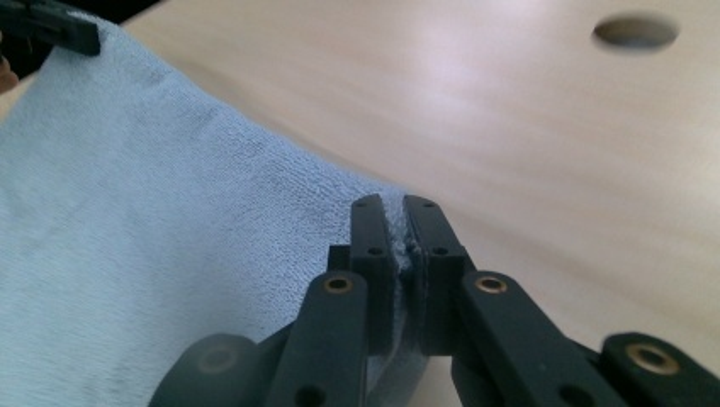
more distant of the spot at <511, 217> / the spot at <678, 292>: the spot at <511, 217>
nearer of the spot at <348, 46> and the spot at <101, 311>: the spot at <101, 311>
depth reading for the spot at <106, 207>: 24 centimetres
the spot at <50, 87> depth (from camera): 28 centimetres
the spot at <511, 217> distance from the spot at <106, 207>: 25 centimetres
dist the spot at <50, 87> to the spot at <101, 311>: 20 centimetres
